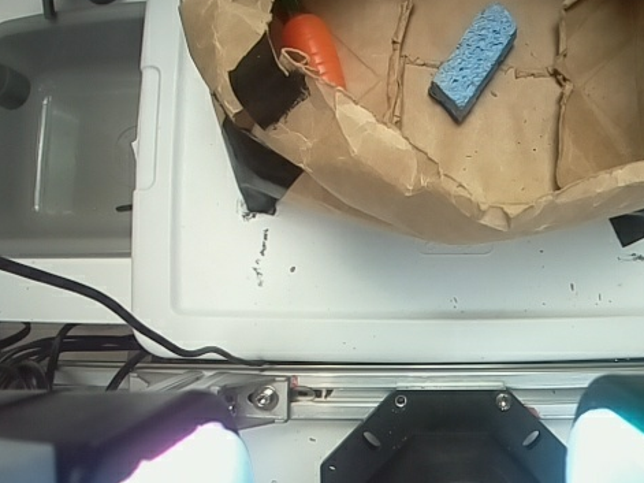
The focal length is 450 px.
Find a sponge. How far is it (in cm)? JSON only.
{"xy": [473, 60], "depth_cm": 26.7}
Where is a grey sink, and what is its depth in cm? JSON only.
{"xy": [52, 132], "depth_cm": 36.3}
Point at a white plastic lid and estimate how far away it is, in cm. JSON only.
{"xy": [455, 296], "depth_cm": 27.5}
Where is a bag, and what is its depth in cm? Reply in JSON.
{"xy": [427, 186], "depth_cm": 15.4}
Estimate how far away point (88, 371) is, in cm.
28.4
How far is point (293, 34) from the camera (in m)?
0.262
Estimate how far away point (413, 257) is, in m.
0.278
